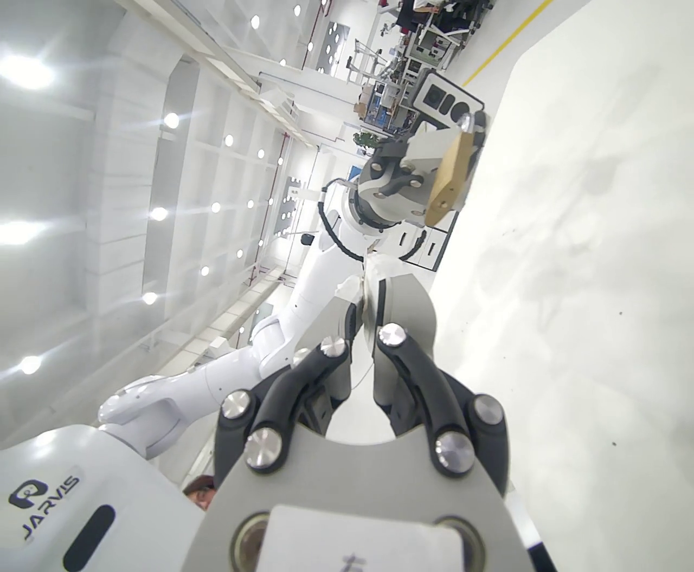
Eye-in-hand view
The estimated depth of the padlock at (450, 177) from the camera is 13.4 cm.
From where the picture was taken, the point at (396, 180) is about 19.0 cm away.
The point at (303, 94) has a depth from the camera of 471.0 cm.
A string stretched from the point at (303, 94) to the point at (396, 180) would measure 561.9 cm.
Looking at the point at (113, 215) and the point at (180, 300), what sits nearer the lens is the point at (113, 215).
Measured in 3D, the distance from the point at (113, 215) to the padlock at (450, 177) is 424.8 cm.
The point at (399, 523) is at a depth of 4.7 cm.
